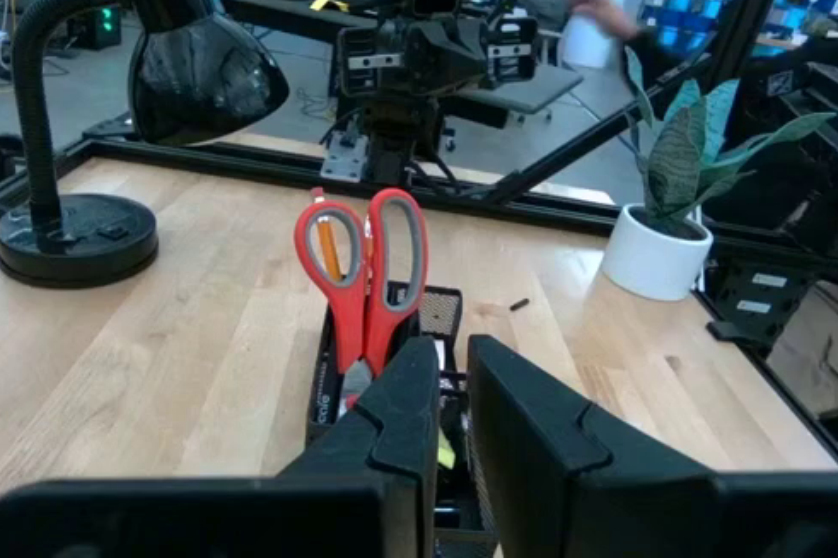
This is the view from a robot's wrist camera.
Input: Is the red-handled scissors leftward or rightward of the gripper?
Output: Going by the photo, left.
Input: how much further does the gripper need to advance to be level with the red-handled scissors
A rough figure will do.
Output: About 173 mm, forward only.
